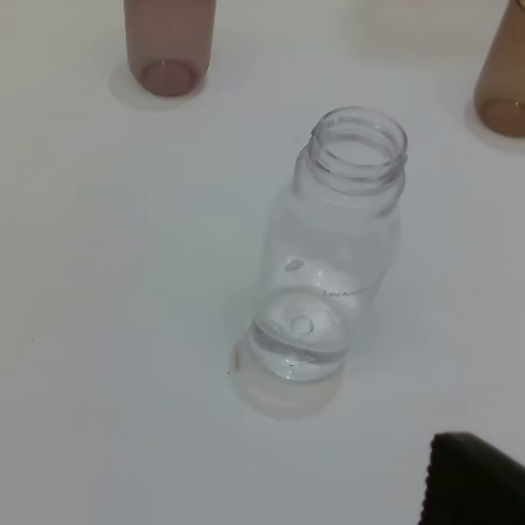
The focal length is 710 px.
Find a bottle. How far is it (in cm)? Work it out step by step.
Pixel: (168, 32)
Edges: (127, 48), (211, 48)
Span in the image = 211 - 127 = 84 px
Physical span ≈ 6.2 cm
Depth = focal length * physical span / span in the image = 710 * 6.2 / 84 = 52.4 cm
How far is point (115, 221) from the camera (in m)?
0.461
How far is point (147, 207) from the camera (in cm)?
46.8
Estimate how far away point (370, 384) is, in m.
0.386
